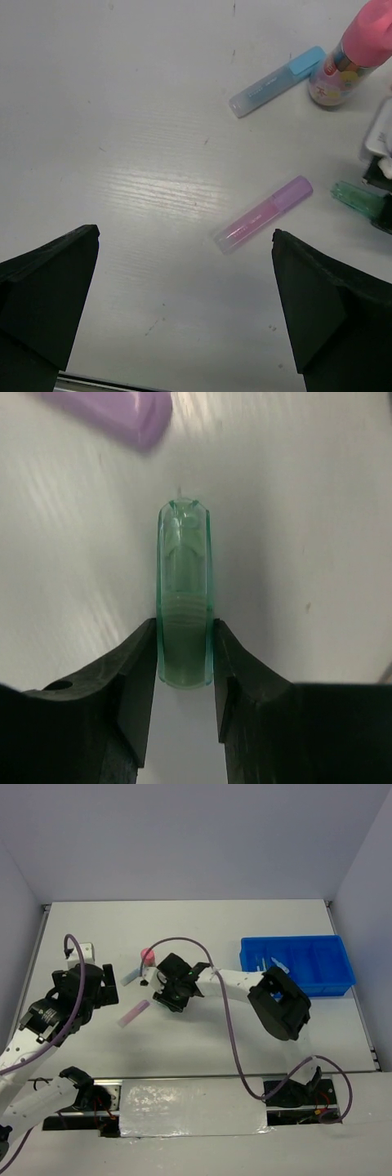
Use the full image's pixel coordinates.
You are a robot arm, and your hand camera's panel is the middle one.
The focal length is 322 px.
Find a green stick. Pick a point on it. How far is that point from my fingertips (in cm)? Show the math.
Where the fingertips would meet: at (185, 626), depth ≈ 14.9 cm
Green stick: at (185, 597), depth ≈ 13.3 cm
Forward = object depth - fingertip depth = 13.3 - 14.9 = -1.6 cm
Right of the fingertips ≈ 0.1 cm
Down from the fingertips ≈ -1.4 cm
Distance = √(forward² + right² + down²) = √((-1.6)² + 0.1² + (-1.4)²) = 2.1 cm
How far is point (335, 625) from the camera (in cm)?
15.1
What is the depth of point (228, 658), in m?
0.095
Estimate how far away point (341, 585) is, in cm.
14.4
